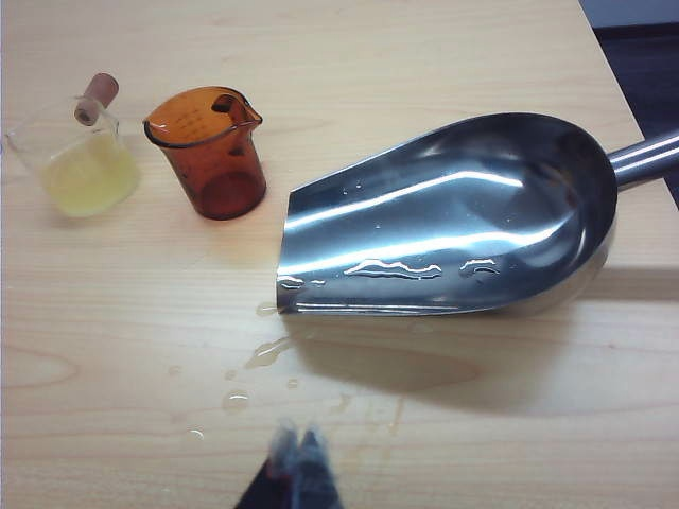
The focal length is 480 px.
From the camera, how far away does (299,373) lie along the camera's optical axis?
0.233m

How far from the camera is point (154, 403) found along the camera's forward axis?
23.2 centimetres

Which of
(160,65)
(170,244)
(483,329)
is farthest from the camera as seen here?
(160,65)

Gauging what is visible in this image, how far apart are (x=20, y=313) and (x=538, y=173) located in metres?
0.299

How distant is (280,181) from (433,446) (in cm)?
19.6

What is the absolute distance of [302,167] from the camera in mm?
334

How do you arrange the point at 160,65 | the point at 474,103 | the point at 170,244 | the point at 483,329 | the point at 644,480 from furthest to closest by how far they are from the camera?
the point at 160,65 > the point at 474,103 > the point at 170,244 > the point at 483,329 > the point at 644,480

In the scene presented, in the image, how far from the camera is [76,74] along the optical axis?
46.6 cm

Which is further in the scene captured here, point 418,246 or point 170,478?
point 418,246

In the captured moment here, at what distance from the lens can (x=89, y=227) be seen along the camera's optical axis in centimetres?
32.1

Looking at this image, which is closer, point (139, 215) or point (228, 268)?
point (228, 268)

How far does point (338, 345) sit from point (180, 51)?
14.51 inches

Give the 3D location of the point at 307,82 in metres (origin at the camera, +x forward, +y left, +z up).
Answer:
(0.404, 0.032, 0.143)

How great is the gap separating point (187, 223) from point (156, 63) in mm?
232

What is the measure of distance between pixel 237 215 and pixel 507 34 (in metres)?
0.281

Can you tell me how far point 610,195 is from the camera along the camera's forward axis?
0.669 feet

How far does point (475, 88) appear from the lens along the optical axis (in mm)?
366

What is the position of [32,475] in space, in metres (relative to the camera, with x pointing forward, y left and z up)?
(0.217, 0.141, -0.100)

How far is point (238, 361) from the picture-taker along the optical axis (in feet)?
0.793

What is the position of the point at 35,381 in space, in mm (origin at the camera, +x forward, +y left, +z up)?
(248, 159, -66)

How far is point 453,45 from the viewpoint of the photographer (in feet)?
1.349

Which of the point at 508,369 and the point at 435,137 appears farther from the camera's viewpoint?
the point at 435,137

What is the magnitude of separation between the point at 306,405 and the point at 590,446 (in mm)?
120
